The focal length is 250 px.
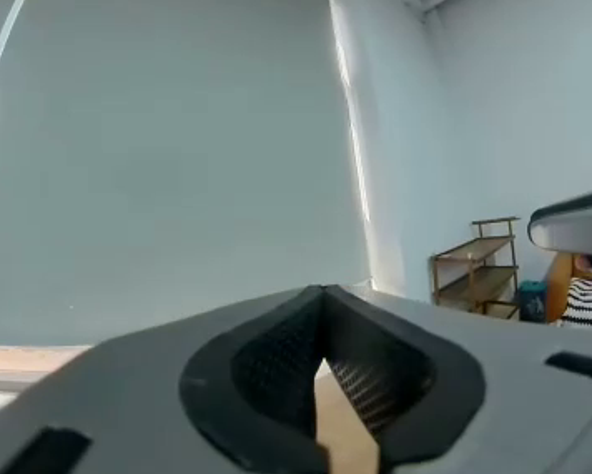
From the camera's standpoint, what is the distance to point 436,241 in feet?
4.809

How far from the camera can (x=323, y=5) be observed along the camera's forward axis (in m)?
1.219

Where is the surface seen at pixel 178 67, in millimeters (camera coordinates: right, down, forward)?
(-524, -688, 858)

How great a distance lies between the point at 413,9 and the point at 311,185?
198.1 centimetres

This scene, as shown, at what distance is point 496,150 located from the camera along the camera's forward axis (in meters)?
1.499

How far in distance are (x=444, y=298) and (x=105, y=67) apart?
201.5cm

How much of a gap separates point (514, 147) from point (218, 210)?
201.7cm

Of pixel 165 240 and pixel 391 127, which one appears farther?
pixel 391 127

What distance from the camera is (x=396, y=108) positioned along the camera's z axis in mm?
1274

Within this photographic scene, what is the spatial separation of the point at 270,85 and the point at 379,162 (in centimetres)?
71.4

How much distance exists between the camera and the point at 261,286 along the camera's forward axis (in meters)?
1.124

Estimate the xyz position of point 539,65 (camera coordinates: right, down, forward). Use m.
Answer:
(1.762, -1.091, 1.032)

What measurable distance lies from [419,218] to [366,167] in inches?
17.20

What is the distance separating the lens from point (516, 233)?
152.6 centimetres

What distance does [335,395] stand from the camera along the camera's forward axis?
31.91 inches

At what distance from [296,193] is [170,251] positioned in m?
0.608

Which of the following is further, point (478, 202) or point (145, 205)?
point (478, 202)

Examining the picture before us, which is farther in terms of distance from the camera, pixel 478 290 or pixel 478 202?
pixel 478 202

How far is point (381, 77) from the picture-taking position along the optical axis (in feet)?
3.967

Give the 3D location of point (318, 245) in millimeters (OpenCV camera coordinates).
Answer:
(110, 43, 1267)

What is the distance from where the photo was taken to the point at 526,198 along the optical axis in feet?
4.632
